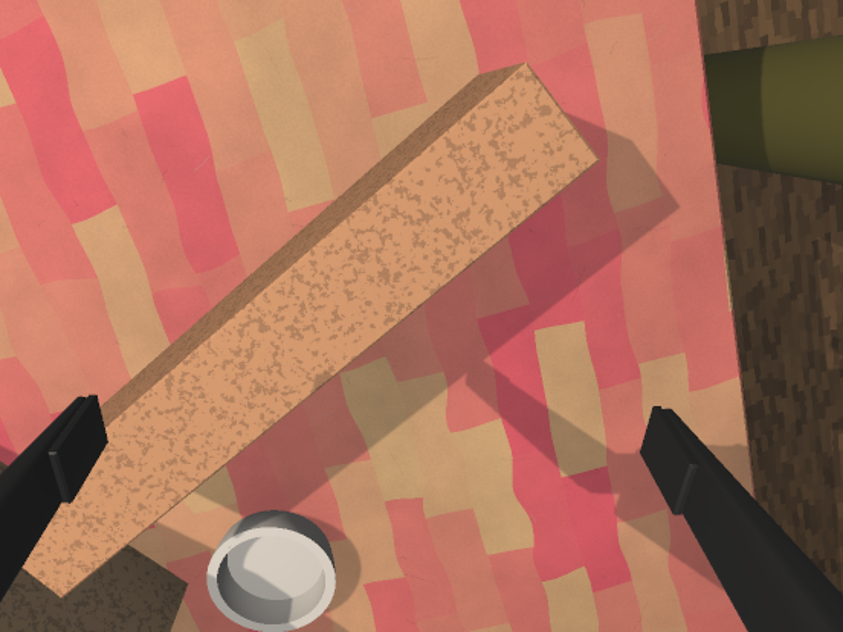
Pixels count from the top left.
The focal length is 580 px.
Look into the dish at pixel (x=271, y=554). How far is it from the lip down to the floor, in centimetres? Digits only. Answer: 1.2
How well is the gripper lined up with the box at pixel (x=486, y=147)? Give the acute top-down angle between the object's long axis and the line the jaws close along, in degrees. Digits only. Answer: 42
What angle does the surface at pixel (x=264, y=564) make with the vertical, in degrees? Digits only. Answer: 90
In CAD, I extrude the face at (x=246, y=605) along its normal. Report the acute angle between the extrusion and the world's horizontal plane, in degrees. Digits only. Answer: 9
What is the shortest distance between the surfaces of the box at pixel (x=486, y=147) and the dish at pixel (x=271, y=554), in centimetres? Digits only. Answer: 4.6
